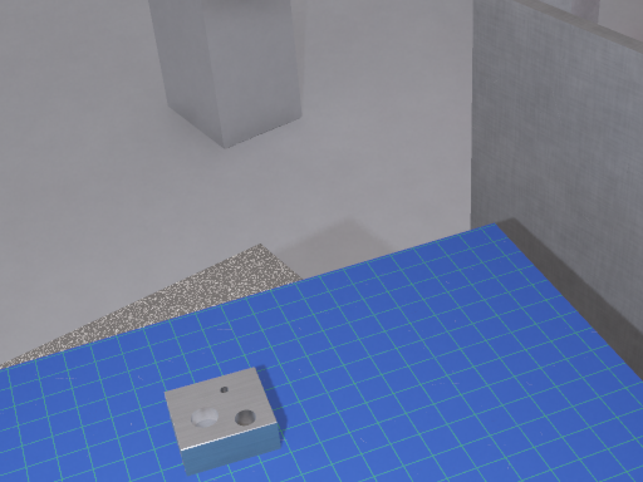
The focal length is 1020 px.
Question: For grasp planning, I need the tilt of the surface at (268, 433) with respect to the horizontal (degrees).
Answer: 90 degrees

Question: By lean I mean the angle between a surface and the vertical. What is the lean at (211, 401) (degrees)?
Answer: 89 degrees

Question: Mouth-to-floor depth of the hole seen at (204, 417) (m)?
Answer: 0.015 meters

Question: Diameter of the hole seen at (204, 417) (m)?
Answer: 0.025 meters

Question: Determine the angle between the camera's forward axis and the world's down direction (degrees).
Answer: 54 degrees

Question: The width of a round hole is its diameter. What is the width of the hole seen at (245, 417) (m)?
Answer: 0.019 meters

